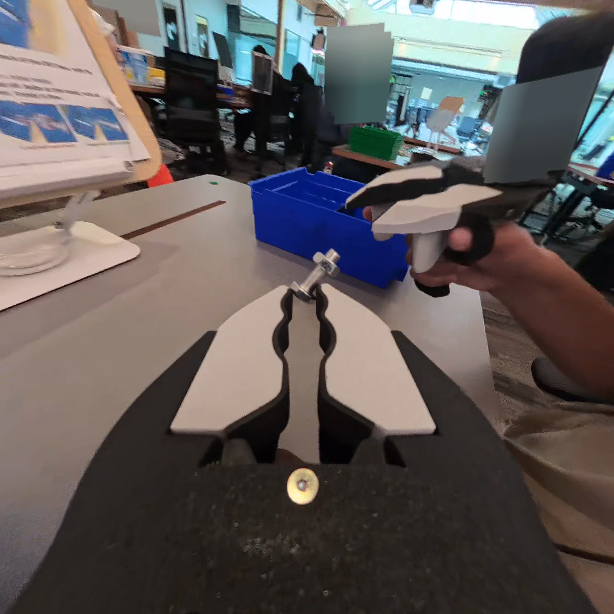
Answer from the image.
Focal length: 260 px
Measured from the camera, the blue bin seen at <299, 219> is 42.7 cm away.
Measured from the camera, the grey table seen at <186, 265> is 40.1 cm away.
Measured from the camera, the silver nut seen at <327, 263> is 13.1 cm away.
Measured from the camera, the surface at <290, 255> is 47.3 cm away.
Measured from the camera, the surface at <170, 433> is 6.2 cm away.
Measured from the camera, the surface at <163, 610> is 3.6 cm away.
